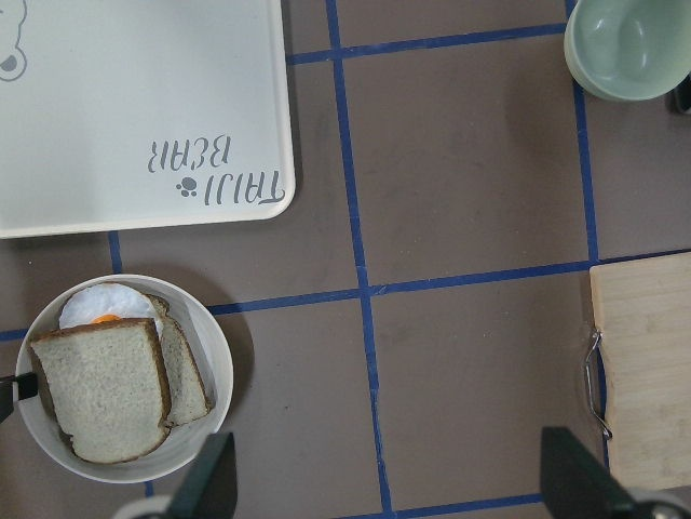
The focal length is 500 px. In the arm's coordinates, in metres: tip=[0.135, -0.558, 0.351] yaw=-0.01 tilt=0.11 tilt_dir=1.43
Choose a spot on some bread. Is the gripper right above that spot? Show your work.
Bread: pixel (104, 370)
Spot straight below the gripper: (356, 315)
Gap right in the image ≈ -0.238 m
Gap up in the image ≈ -0.040 m
Image right, in the arm's axes = (cos(yaw), sin(yaw)) = (cos(-0.01), sin(-0.01)) = (1.000, -0.010)
Image up, in the arm's axes = (-sin(yaw), cos(yaw)) = (0.010, 1.000)
Move = gap right · image right + gap up · image up = -0.238 · (1.000, -0.010) + (-0.040) · (0.010, 1.000) = (-0.238, -0.038) m
Goal = tip + move = (0.135, -0.558) + (-0.238, -0.038) = (-0.103, -0.596) m
Distance to move = √((-0.238)² + (-0.038)²) = 0.241 m
Lined up (within 0.02 m)? 0.241 ≥ 0.02, so no
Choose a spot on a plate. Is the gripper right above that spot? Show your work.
Plate: pixel (207, 341)
Spot straight below the gripper: (356, 315)
Gap right in the image ≈ -0.155 m
Gap up in the image ≈ -0.024 m
Image right, in the arm's axes = (cos(yaw), sin(yaw)) = (cos(-0.01), sin(-0.01)) = (1.000, -0.010)
Image up, in the arm's axes = (-sin(yaw), cos(yaw)) = (0.010, 1.000)
Move = gap right · image right + gap up · image up = -0.155 · (1.000, -0.010) + (-0.024) · (0.010, 1.000) = (-0.155, -0.022) m
Goal = tip + move = (0.135, -0.558) + (-0.155, -0.022) = (-0.020, -0.580) m
Distance to move = √((-0.155)² + (-0.022)²) = 0.157 m
Lined up (within 0.02 m)? 0.157 ≥ 0.02, so no
